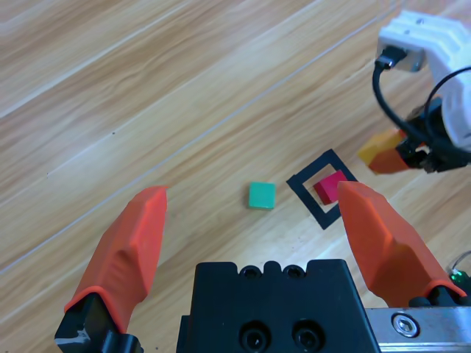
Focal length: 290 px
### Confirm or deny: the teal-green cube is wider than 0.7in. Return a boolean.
True

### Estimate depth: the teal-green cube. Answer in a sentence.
The distance from the camera to the teal-green cube is 17.9in.

